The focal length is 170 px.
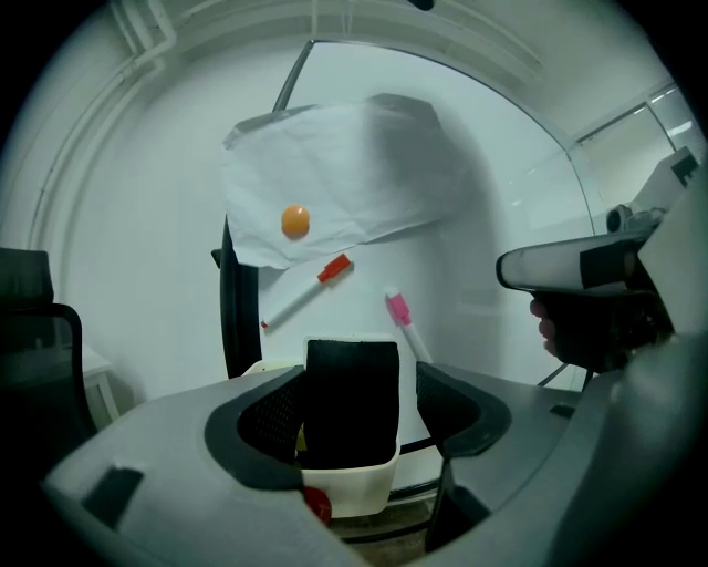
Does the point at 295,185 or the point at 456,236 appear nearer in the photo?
the point at 295,185

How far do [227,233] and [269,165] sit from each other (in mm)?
91

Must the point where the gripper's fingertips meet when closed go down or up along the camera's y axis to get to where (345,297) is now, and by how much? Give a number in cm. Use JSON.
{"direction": "up", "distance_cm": 4.0}

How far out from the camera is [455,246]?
185 mm

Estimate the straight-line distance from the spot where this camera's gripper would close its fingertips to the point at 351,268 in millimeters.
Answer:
94

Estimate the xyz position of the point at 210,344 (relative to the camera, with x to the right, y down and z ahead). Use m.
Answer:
(-0.167, 0.069, 0.146)

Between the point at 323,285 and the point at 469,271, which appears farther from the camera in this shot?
the point at 469,271

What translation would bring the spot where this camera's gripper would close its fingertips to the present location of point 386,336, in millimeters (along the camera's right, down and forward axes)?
(22, 3, 66)

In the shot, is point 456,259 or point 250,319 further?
point 456,259

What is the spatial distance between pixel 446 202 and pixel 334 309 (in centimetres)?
17.9

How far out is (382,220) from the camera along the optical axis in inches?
6.80

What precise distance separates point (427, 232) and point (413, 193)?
4.8cm

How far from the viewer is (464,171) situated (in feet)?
0.617

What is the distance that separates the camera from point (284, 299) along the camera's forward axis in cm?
16.1

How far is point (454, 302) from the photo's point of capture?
186 millimetres

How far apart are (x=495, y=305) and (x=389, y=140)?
261 millimetres

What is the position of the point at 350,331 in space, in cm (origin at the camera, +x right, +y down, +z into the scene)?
(-0.9, 5.0, 17.0)

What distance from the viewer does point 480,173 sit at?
198 mm

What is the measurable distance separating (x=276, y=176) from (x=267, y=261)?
0.100 meters

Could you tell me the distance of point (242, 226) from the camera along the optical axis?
5.77 inches

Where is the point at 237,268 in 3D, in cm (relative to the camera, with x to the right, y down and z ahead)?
(-12.6, -1.6, 15.0)

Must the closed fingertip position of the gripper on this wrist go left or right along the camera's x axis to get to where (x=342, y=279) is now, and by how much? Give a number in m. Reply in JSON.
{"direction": "left", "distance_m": 0.025}

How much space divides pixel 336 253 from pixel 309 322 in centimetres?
7.7

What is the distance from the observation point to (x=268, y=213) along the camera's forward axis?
15.5 centimetres

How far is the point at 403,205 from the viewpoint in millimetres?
173
